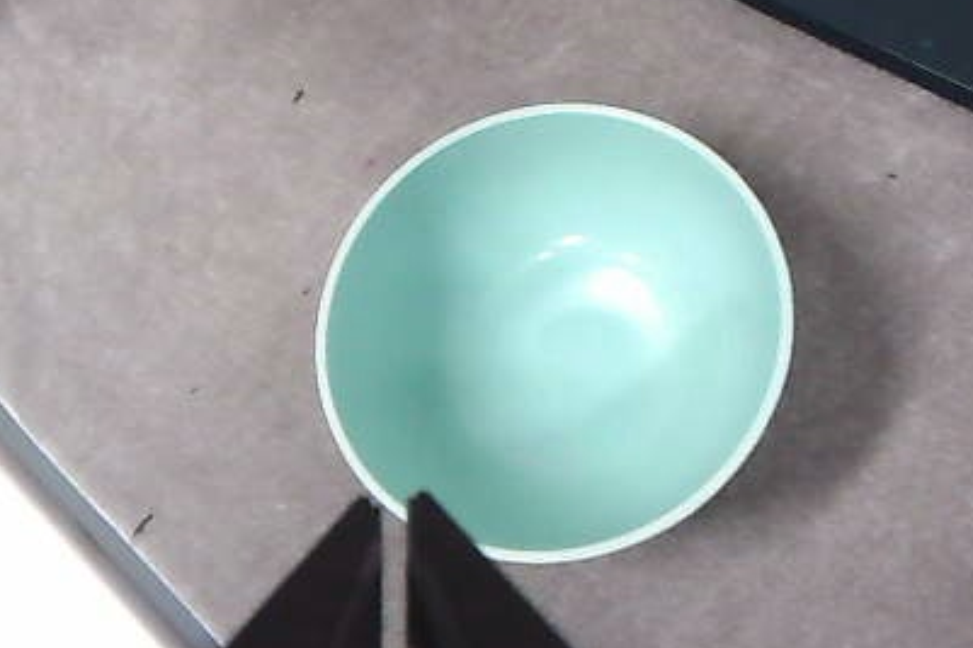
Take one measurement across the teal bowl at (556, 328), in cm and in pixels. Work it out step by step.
Physical size ≈ 10.7 cm
Edge pixels: (344, 239), (768, 421)
Size in pixels = sqrt((768 - 344)^2 + (421 - 239)^2) = 461 px
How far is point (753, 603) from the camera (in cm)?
28.1
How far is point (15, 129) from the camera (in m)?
0.436
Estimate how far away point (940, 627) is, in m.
0.264
